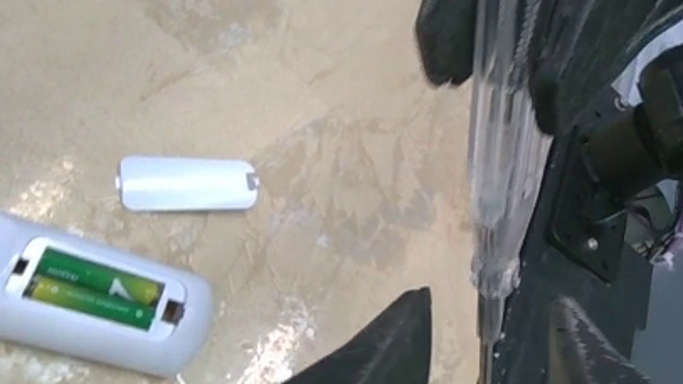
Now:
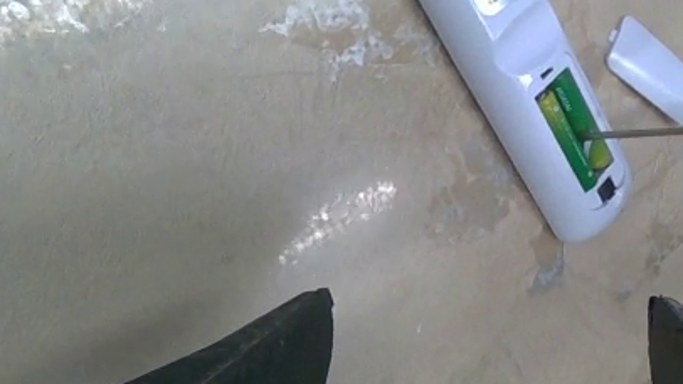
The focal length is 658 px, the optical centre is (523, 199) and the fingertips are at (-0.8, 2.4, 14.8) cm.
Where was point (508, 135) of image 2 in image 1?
[35, 336]
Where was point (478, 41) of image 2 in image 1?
out of view
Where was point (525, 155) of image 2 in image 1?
[69, 340]
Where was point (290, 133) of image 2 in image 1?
out of view
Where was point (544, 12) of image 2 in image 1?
out of view
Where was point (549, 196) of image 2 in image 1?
[125, 353]
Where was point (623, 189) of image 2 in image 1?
[193, 300]
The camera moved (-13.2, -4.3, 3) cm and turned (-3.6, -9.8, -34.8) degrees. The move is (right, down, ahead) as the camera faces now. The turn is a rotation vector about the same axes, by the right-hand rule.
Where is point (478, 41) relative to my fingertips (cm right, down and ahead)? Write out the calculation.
Same point in image 1: out of view, so can't triangulate
Estimated depth ≈ 22.3 cm
Right of the camera = (x − centre x) × depth ÷ focal length = (478 − 523) × 22.3 ÷ 658 = -1.5 cm
Down from the camera = (y − centre y) × depth ÷ focal length = (41 − 199) × 22.3 ÷ 658 = -5.4 cm
From the fingertips = (right, down, depth) − fingertips = (-1.5, -5.4, 22.3) − (-0.8, 2.4, 14.8) = (-0.7, -7.8, 7.5) cm
Between the fingers? no
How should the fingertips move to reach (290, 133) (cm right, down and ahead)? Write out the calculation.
Same point in image 1: out of view, so can't triangulate
Estimated depth ≈ 20.2 cm
Right of the camera = (x − centre x) × depth ÷ focal length = (290 − 523) × 20.2 ÷ 658 = -7.2 cm
Down from the camera = (y − centre y) × depth ÷ focal length = (133 − 199) × 20.2 ÷ 658 = -2.0 cm
From the fingertips = (right, down, depth) − fingertips = (-7.2, -2.0, 20.2) − (-0.8, 2.4, 14.8) = (-6.4, -4.4, 5.4) cm
Between the fingers? no
